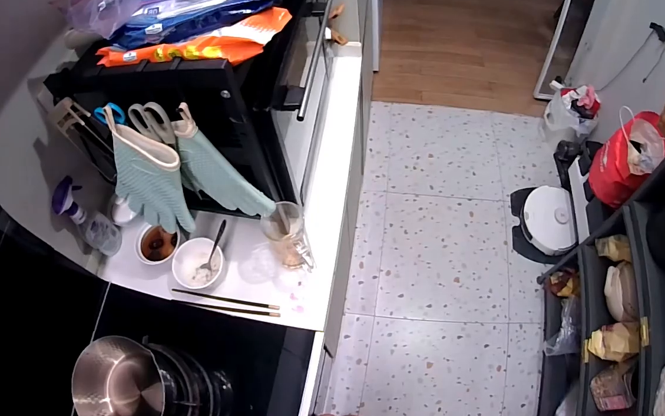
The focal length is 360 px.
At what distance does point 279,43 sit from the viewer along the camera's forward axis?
0.579 meters

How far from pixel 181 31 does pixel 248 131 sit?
0.174 m

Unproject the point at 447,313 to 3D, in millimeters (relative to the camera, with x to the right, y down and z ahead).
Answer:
(514, 468, 1510)

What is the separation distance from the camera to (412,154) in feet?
6.295

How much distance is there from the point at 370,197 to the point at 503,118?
3.382 ft

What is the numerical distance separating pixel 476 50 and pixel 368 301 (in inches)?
80.31

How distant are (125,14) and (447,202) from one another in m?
1.645

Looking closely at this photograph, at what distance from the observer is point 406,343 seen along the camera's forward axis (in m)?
1.485

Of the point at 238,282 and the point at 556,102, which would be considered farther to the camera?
the point at 556,102

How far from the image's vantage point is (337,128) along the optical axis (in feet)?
3.104

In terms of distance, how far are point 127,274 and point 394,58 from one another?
228.2 cm

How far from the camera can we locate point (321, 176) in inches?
34.30

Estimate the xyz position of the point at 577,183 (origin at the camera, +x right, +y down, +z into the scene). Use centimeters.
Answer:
(118.1, -9.0, 144.6)

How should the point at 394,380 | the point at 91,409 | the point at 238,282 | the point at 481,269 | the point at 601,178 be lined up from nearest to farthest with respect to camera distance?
the point at 91,409 → the point at 238,282 → the point at 601,178 → the point at 394,380 → the point at 481,269

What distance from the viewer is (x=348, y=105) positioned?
38.83 inches

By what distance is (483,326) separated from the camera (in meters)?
1.493

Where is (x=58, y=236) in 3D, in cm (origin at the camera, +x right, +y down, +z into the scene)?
(-62.4, 8.0, 65.7)

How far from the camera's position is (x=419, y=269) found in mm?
1621

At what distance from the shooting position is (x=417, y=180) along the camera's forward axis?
1.864 meters

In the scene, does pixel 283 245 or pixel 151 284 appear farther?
pixel 151 284

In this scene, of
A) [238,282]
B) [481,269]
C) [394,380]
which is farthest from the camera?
[481,269]

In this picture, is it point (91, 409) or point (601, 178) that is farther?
point (601, 178)

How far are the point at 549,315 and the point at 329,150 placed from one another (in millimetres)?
1289
